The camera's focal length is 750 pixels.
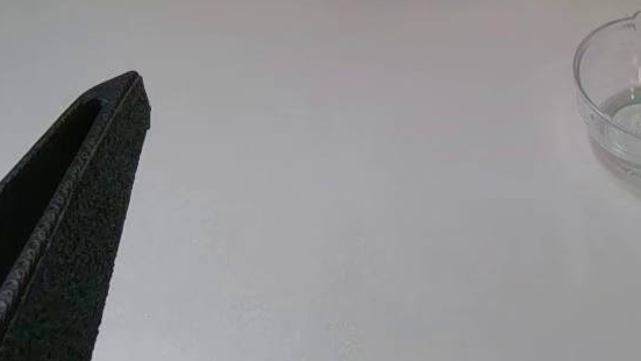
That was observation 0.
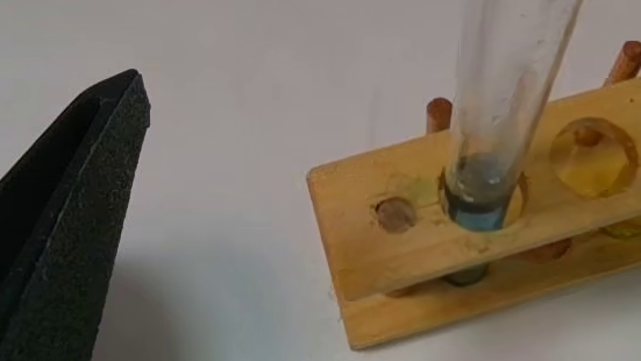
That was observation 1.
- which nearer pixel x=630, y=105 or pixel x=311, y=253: pixel x=630, y=105
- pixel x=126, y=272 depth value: 11.4 inches
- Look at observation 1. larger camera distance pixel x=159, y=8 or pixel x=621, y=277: pixel x=159, y=8
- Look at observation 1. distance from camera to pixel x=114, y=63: 12.8 inches
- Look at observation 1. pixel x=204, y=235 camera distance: 11.5 inches
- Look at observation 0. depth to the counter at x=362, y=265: 13.4 inches
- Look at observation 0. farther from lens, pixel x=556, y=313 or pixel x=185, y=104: pixel x=185, y=104
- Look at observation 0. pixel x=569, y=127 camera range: 14.9 inches
